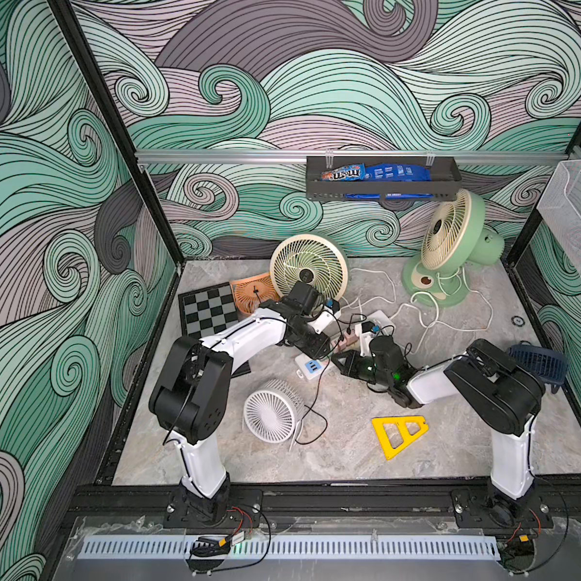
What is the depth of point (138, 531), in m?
0.72
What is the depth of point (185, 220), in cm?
115.4
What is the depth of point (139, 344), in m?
1.04
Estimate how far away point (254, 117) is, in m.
0.91
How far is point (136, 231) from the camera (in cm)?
102.8
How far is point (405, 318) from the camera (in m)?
1.07
